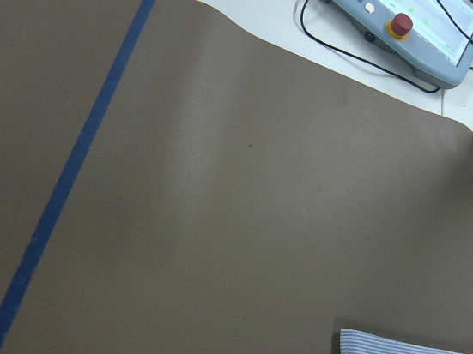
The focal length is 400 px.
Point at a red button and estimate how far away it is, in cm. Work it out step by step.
Pixel: (401, 25)
Endpoints: (393, 32), (408, 17)
Span in pixels = √((408 - 393)² + (32 - 17)²) = 21 px
True span ≈ 2.9 cm
Depth = focal length · true span / span in pixels = 400 · 2.9 / 21 = 55.2 cm
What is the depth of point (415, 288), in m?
0.353
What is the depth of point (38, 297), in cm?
25.0
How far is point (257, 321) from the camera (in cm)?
29.5
